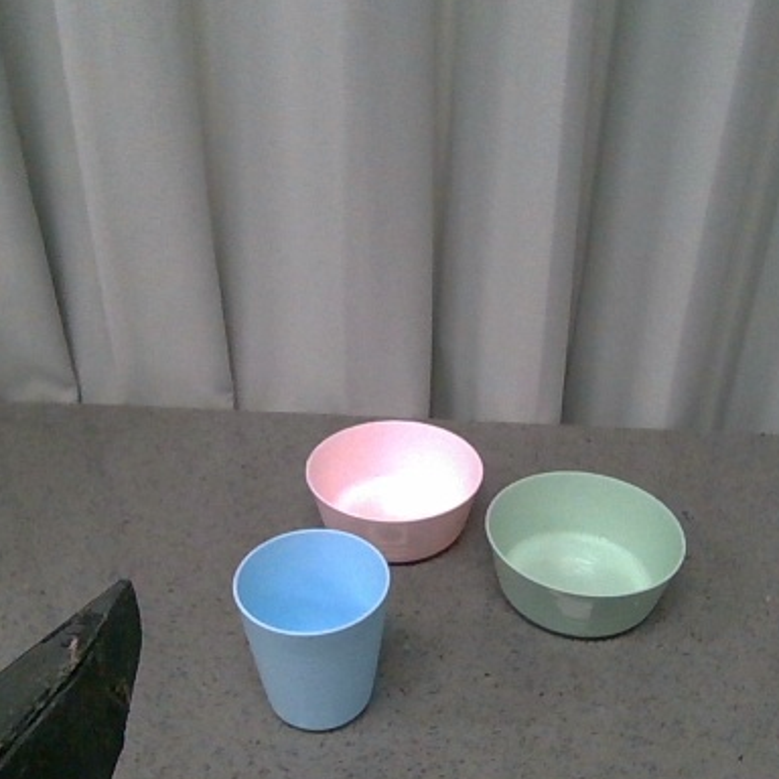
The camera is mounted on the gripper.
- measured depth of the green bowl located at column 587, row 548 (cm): 54
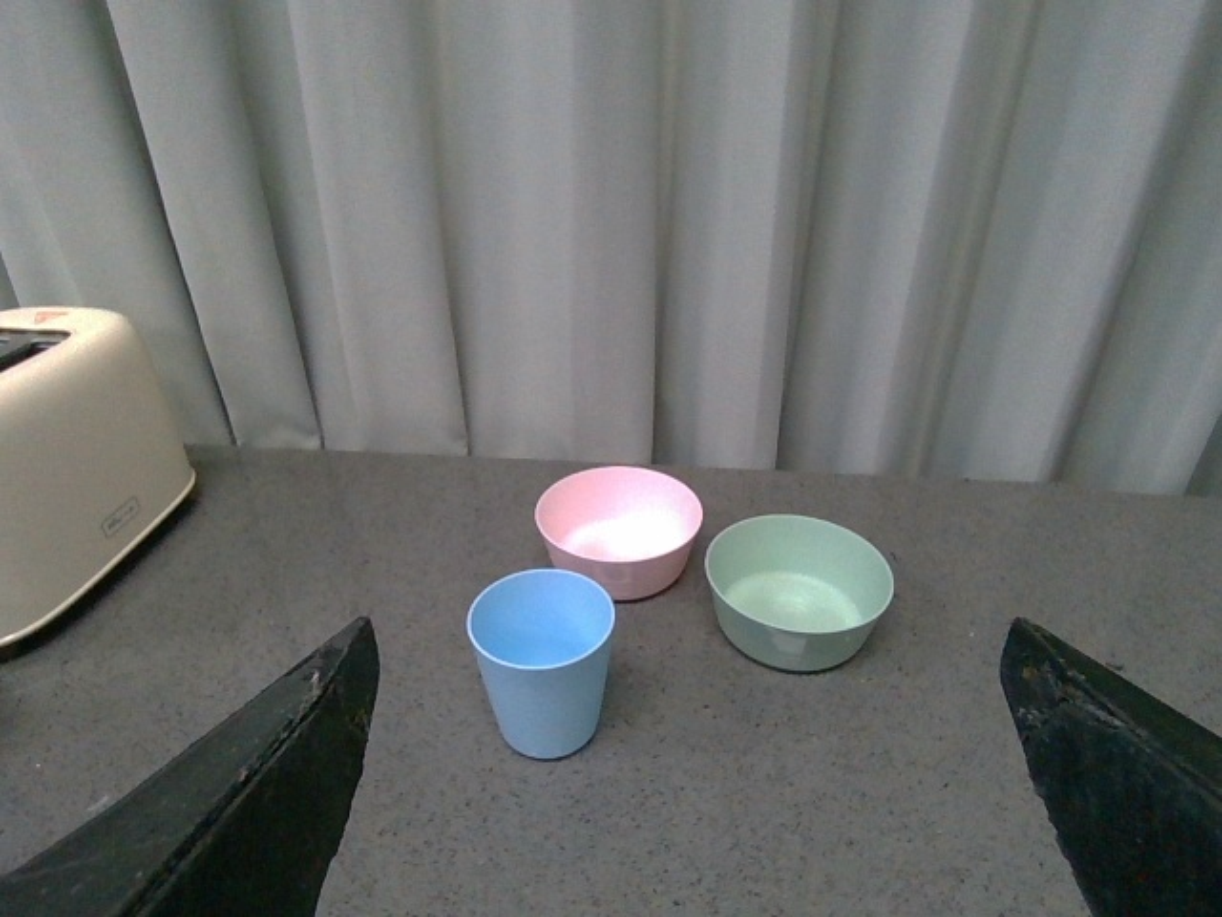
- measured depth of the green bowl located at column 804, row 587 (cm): 54
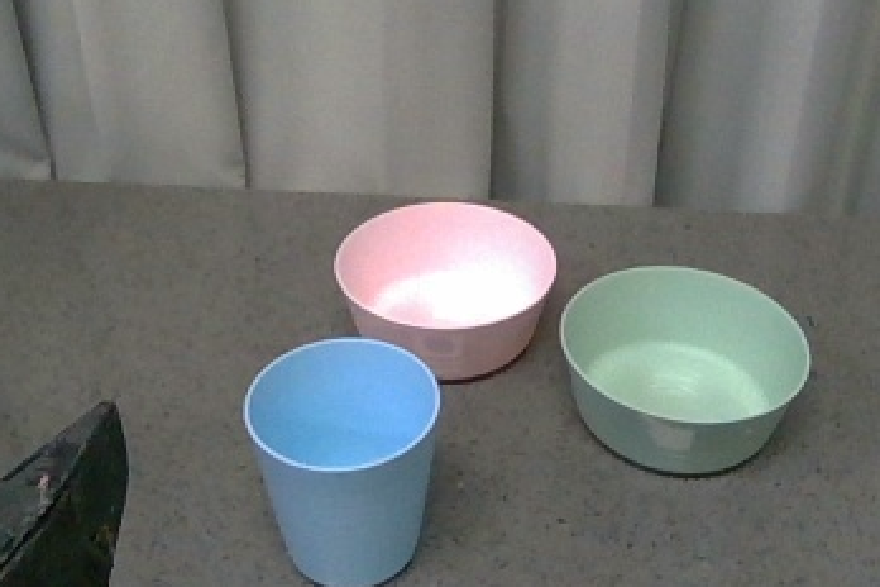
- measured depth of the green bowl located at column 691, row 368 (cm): 54
